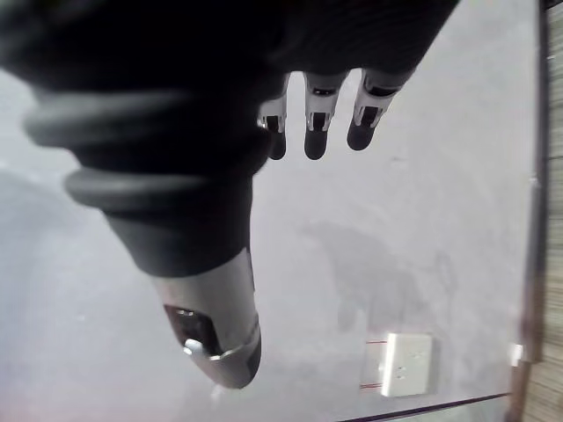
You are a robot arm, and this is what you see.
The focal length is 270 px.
Do you think point (169, 221) or point (281, 149) is closer to the camera?

point (169, 221)

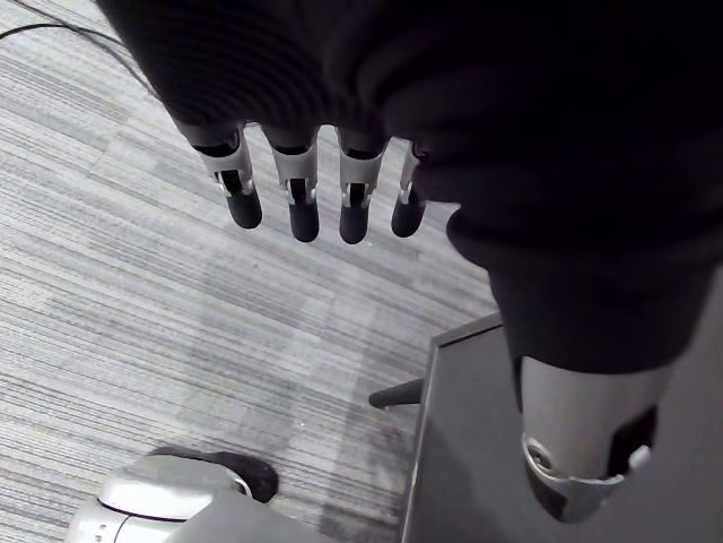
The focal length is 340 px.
Do you think point (463, 352) or point (313, 296) is closer to the camera?

point (463, 352)

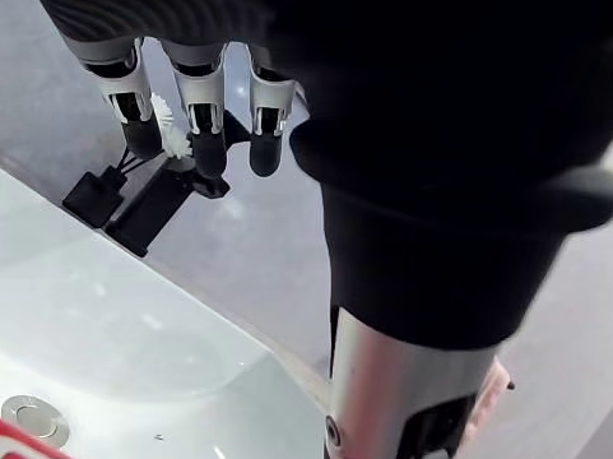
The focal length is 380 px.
Do you think point (277, 138) or point (352, 227) is closer to the camera?

point (352, 227)

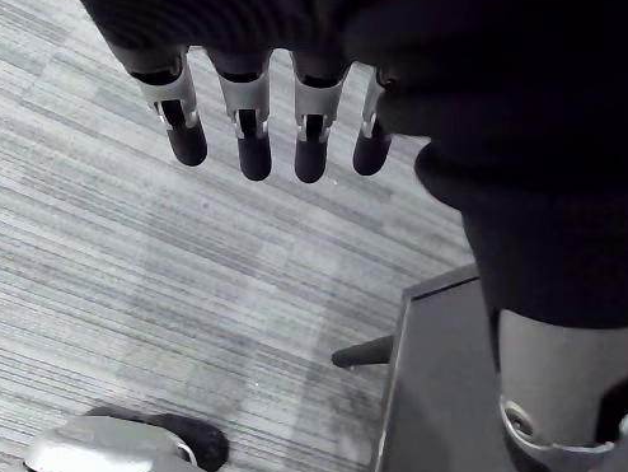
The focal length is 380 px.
Do you think point (281, 180) or point (192, 396) is closer to the camera?

point (192, 396)

